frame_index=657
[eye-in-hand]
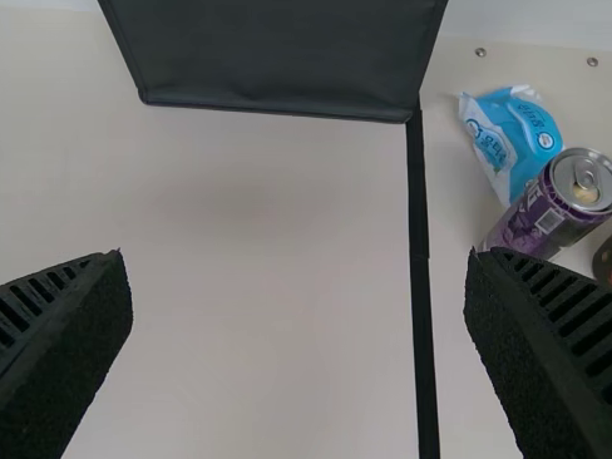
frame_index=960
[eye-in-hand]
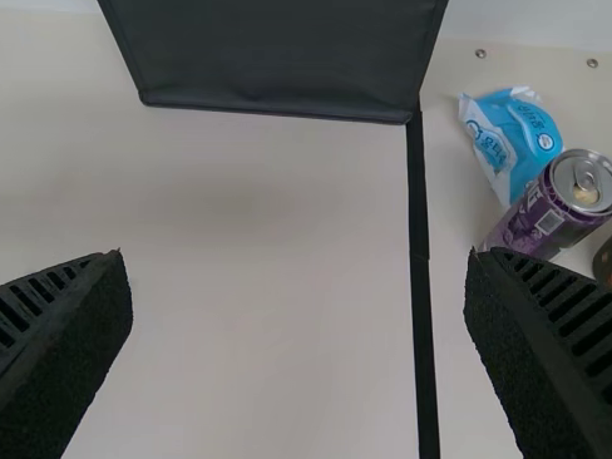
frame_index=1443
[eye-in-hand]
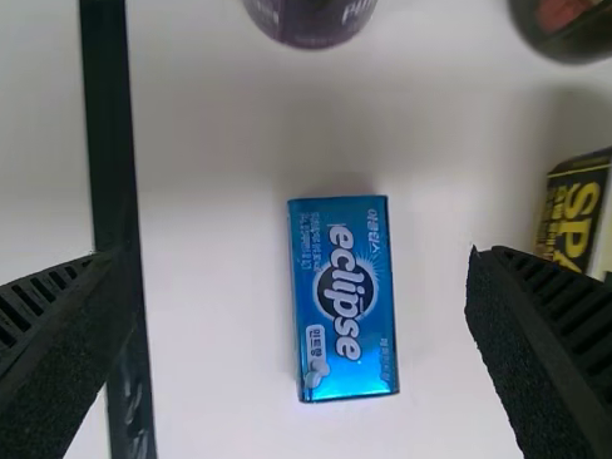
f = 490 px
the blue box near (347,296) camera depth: 18.4 cm
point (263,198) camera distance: 20.2 cm
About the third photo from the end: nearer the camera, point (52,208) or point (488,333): Point (488,333)
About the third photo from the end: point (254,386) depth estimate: 41.1 cm
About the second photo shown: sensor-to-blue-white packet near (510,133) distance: 46.5 cm
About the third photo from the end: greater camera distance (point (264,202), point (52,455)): Point (264,202)
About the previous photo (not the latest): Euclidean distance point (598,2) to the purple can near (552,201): 34.3 cm
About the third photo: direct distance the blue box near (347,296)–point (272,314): 3.5 cm
